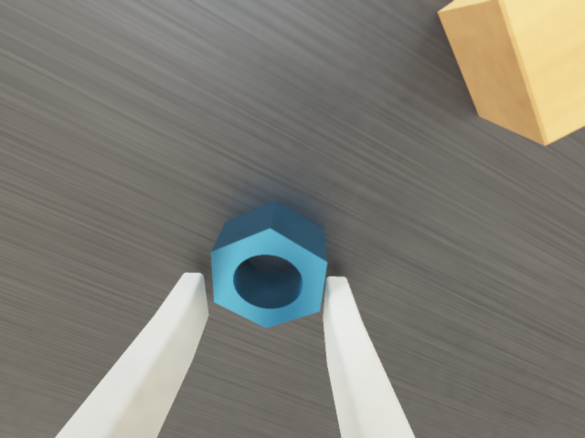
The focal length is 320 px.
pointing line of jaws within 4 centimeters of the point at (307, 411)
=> No.
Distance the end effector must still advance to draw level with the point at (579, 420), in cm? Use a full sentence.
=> To be level with the point at (579, 420), the gripper must still advance 0.5 centimeters.
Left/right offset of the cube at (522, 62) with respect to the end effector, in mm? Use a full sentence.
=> The side offset from the fingertips to the cube at (522, 62) works out to 48 millimeters to the right.
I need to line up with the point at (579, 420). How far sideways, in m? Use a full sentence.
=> The sideways correction needed to align the end effector with the point at (579, 420) is 0.139 meters to the right.
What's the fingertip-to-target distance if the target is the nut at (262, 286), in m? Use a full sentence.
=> Distance from the claw tips to the nut at (262, 286) is estimated at 0.007 meters.
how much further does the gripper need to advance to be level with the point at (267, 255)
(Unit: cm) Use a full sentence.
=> Along the tool axis, the point at (267, 255) sits beyond the tool tip by 0.5 centimeters.
